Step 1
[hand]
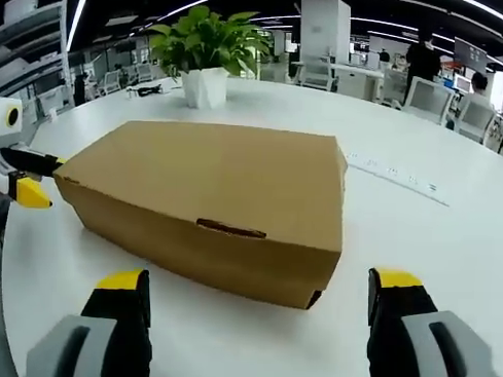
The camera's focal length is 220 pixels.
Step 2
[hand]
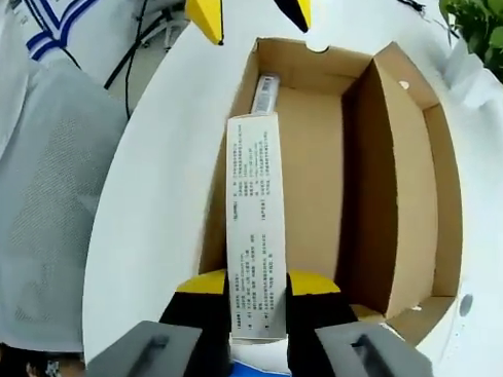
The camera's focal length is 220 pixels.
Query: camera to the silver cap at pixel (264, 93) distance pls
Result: The image puts the silver cap at pixel (264, 93) at a depth of 262 mm.
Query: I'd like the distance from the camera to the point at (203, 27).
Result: In camera coordinates, the point at (203, 27) has a depth of 112 mm.
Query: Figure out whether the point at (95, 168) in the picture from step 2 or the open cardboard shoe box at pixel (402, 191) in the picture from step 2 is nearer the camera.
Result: Between the point at (95, 168) in the picture from step 2 and the open cardboard shoe box at pixel (402, 191) in the picture from step 2, the nearer to the camera turns out to be the open cardboard shoe box at pixel (402, 191) in the picture from step 2.
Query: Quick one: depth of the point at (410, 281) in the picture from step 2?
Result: The point at (410, 281) in the picture from step 2 appears at a camera distance of 153 mm.
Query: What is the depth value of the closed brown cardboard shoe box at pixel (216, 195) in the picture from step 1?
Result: The distance between the lens and the closed brown cardboard shoe box at pixel (216, 195) in the picture from step 1 is 139 mm.
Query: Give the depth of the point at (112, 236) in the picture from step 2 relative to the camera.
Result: The depth at the point at (112, 236) in the picture from step 2 is 253 mm.
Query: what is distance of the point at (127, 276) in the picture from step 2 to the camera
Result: The range from the camera to the point at (127, 276) in the picture from step 2 is 237 mm.
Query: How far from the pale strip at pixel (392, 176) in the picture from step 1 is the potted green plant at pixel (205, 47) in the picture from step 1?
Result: A straight line from the potted green plant at pixel (205, 47) in the picture from step 1 to the pale strip at pixel (392, 176) in the picture from step 1 would be 572 mm long.
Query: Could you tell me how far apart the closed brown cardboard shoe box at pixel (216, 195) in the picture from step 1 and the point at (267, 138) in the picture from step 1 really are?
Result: In the real scene, the closed brown cardboard shoe box at pixel (216, 195) in the picture from step 1 and the point at (267, 138) in the picture from step 1 are separated by 94 mm, point to point.
